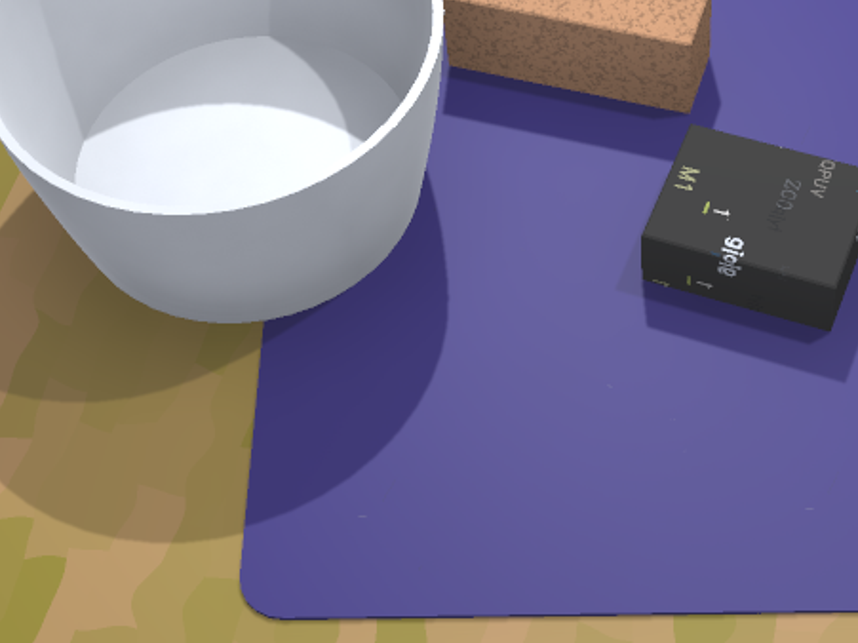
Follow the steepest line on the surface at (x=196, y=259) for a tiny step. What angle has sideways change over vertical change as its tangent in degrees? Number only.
10

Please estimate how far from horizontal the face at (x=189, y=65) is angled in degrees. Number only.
0

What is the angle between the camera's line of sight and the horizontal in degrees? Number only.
55

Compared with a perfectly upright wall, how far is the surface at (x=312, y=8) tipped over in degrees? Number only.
12

